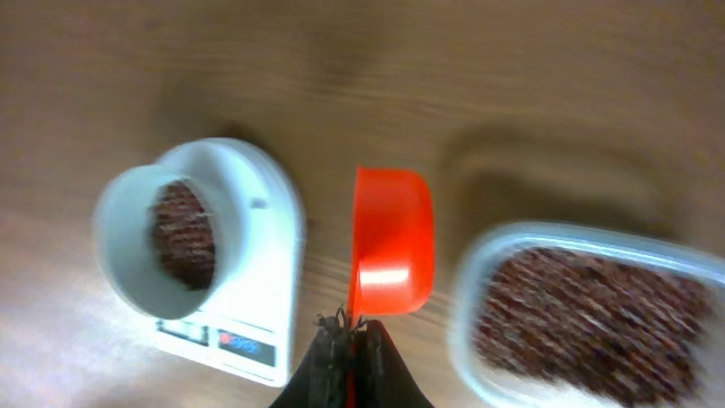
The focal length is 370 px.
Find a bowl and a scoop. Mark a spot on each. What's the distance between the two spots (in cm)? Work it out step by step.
Bowl: at (156, 295), depth: about 30.2 cm
Scoop: at (393, 247), depth: about 11.9 cm
Difference across the image: about 18.9 cm
Depth difference = 30.2 - 11.9 = 18.3 cm
Distance = sqrt(difference across the image^2 + depth difference^2) = sqrt(18.9^2 + 18.3^2) = 26.3 cm
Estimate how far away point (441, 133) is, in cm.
28.7
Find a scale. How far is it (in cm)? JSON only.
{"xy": [232, 336], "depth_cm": 34.5}
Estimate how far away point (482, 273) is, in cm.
21.9
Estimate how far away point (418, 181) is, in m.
0.132
